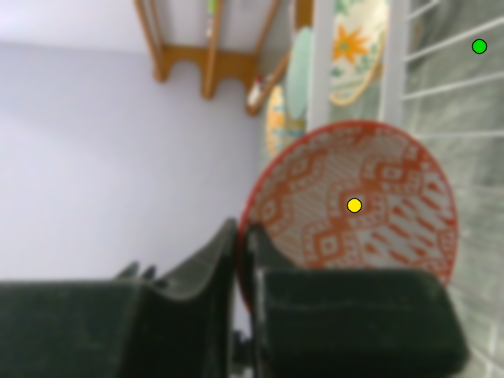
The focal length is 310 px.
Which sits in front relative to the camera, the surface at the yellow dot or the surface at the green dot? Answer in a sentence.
The surface at the yellow dot is in front.

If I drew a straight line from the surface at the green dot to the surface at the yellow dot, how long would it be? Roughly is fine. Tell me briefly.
14 centimeters or so.

